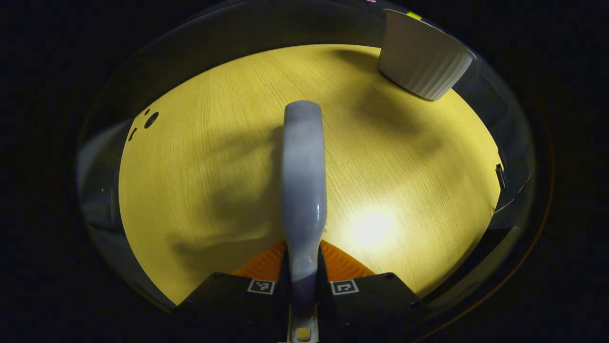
What distance separates the desktop near x=200, y=166 from the camera? Use centimetres.
Answer: 17.1
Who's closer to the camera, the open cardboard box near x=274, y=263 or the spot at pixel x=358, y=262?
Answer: Not visible.
Find the depth of the spot at pixel x=360, y=116. Use centimetres.
Answer: 18.7
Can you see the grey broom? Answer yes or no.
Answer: No.
